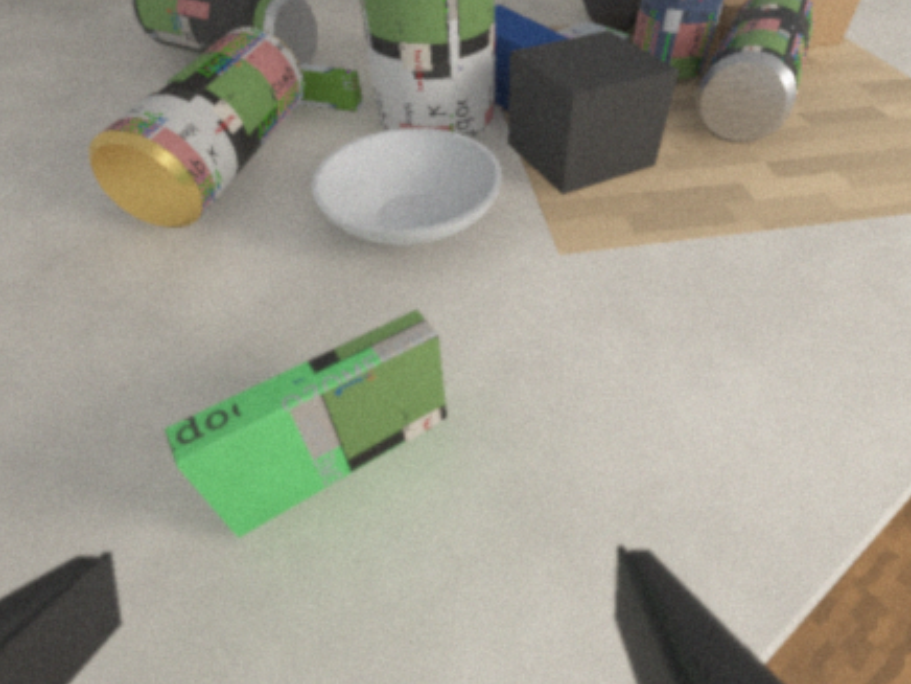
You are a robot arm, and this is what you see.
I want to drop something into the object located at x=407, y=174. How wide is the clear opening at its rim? Around 86 millimetres.
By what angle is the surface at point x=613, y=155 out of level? Around 90°.
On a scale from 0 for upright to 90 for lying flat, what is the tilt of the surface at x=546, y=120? Around 0°.
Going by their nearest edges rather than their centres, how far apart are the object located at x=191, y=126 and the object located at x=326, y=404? Around 147 millimetres.
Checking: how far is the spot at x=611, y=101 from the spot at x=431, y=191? Around 102 millimetres.
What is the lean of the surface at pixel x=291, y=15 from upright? Around 0°.
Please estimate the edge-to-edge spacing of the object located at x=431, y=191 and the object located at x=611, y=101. Around 33 millimetres.
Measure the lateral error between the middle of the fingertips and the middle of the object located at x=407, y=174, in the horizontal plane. Around 207 millimetres.
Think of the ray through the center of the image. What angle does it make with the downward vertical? Around 41°.
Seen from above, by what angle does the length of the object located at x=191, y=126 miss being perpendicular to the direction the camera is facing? Around 78°.
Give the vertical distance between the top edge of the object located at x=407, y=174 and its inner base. Around 23 millimetres.
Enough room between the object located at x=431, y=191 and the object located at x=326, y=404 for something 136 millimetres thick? No.
